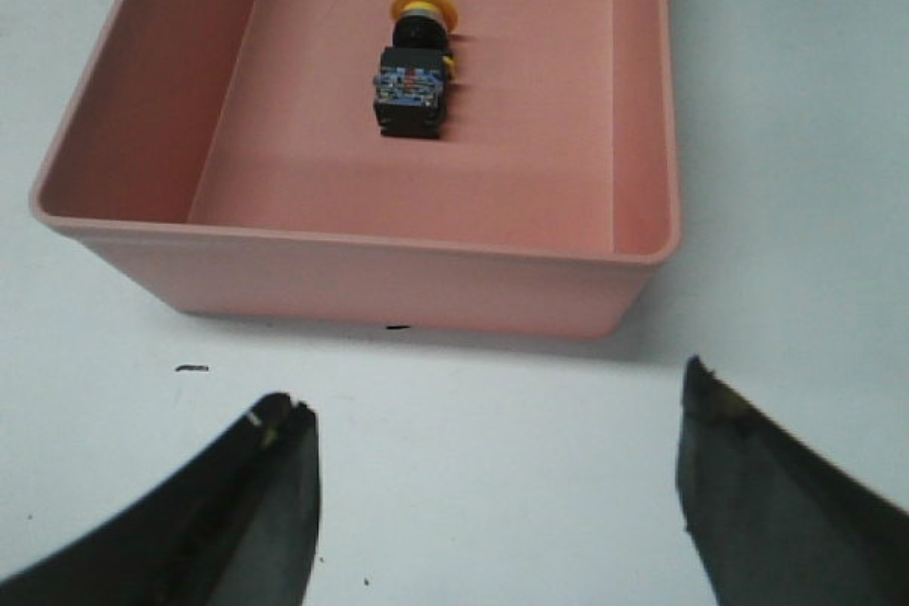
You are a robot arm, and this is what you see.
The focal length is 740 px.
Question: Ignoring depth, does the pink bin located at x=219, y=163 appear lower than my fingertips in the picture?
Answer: No

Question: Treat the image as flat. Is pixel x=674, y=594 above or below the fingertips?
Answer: Below

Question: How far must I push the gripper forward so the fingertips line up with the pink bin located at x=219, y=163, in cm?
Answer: About 28.5 cm

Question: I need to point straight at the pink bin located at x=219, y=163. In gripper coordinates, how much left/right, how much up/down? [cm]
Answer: Left 14.2 cm / down 3.1 cm

